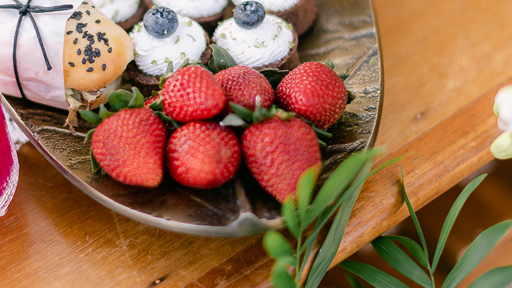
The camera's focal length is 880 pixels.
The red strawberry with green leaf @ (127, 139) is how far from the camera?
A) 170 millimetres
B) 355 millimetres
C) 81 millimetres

B)

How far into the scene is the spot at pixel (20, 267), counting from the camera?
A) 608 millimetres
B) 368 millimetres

B)

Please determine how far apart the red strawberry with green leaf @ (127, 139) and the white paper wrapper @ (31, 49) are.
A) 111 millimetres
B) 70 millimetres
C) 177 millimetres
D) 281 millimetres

B)

